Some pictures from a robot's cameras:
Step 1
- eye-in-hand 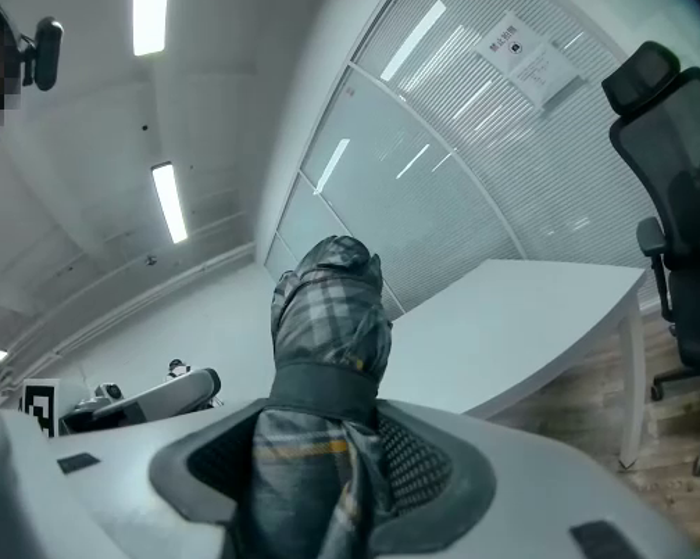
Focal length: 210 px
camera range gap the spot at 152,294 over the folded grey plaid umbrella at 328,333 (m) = 2.0
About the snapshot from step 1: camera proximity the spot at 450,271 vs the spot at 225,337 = spot at 450,271
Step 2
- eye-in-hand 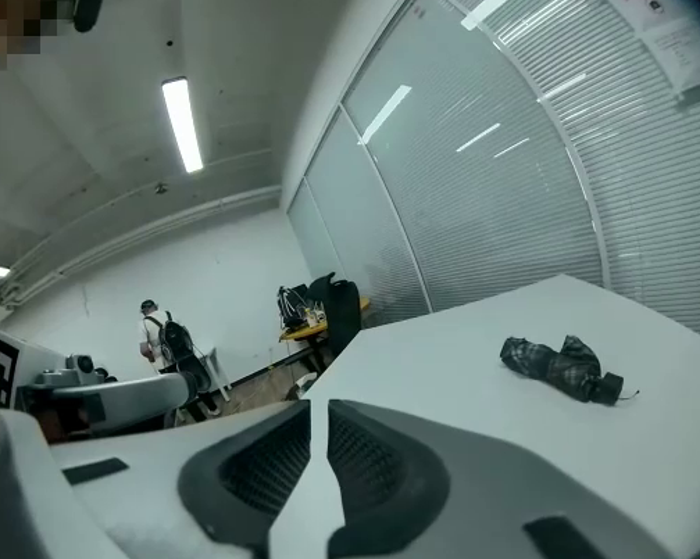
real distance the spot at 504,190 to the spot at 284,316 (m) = 1.9
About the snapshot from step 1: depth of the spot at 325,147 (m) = 1.6
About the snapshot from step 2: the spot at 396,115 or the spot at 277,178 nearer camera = spot at 396,115
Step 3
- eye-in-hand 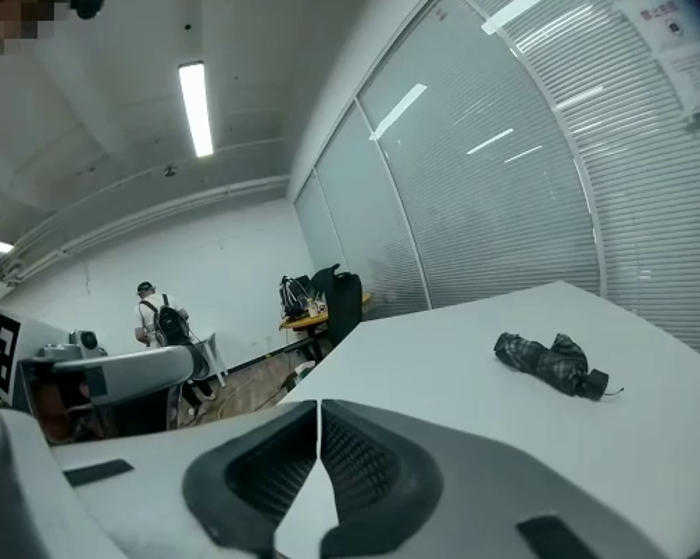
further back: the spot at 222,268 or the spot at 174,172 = spot at 222,268
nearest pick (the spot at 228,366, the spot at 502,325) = spot at 502,325
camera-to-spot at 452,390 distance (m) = 0.4
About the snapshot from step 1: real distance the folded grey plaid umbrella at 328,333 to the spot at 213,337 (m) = 3.5
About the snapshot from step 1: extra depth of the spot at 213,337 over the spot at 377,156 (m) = 1.3
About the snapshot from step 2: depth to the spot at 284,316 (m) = 1.9
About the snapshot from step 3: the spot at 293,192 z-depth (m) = 3.0
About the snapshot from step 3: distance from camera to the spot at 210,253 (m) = 2.7
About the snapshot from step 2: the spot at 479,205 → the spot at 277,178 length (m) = 2.9
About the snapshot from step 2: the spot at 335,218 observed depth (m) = 2.1
